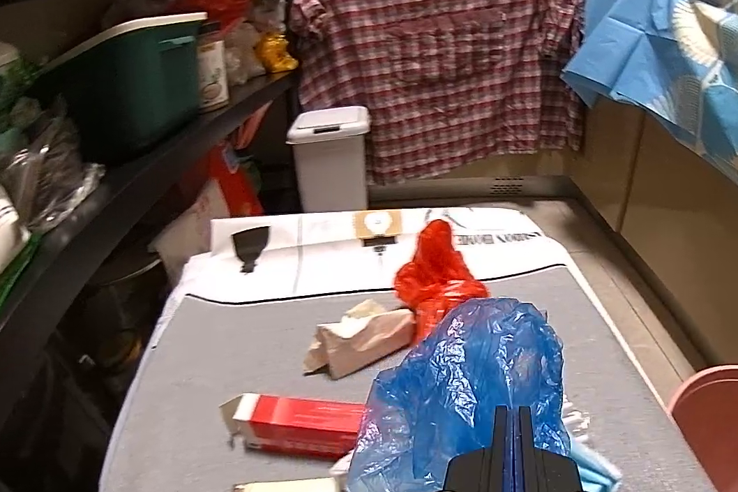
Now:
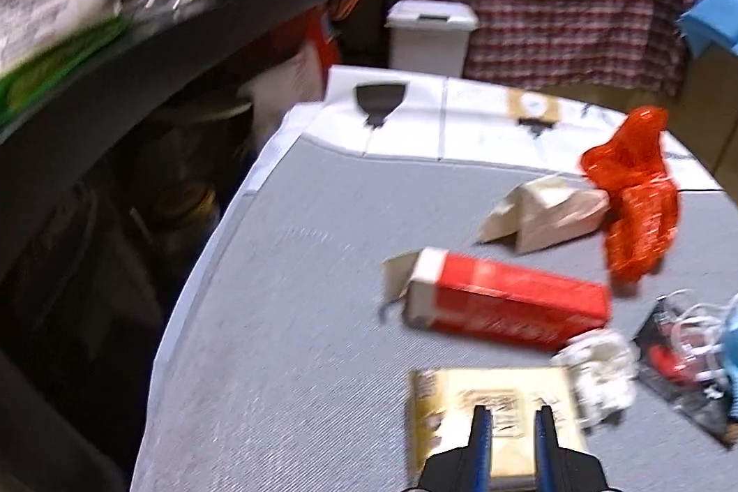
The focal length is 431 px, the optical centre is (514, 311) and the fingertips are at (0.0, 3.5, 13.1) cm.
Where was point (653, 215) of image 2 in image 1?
[435, 328]
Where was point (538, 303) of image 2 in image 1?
[317, 428]
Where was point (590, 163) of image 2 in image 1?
[399, 281]
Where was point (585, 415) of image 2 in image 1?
out of view
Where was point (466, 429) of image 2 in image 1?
out of view
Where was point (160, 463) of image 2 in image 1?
out of view
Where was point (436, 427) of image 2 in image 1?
out of view
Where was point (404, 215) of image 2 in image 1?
[262, 353]
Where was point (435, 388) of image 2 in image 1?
out of view
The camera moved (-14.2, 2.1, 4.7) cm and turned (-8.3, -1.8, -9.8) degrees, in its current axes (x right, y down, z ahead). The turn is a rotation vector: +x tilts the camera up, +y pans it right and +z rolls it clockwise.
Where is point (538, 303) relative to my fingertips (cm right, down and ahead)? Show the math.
In image 1: (317, 428)
Lens distortion: too large to triangulate
Estimated depth: about 21.8 cm
Right of the camera = (x - centre x) * depth / focal length = (538 - 514) * 21.8 / 431 = 1.2 cm
Down from the camera = (y - centre y) * depth / focal length = (303 - 311) * 21.8 / 431 = -0.4 cm
Offset = (right, down, depth) - fingertips = (1.2, -0.4, 21.8) - (0.0, 3.5, 13.1) = (1.2, -3.9, 8.7) cm
Between the fingers? no
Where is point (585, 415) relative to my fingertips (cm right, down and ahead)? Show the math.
In image 1: out of view, so can't triangulate
Estimated depth: about 20.6 cm
Right of the camera: about 3.5 cm
Down from the camera: about 5.1 cm
Offset = (right, down, depth) - fingertips = (3.5, 5.1, 20.6) - (0.0, 3.5, 13.1) = (3.5, 1.6, 7.5) cm
Between the fingers? no
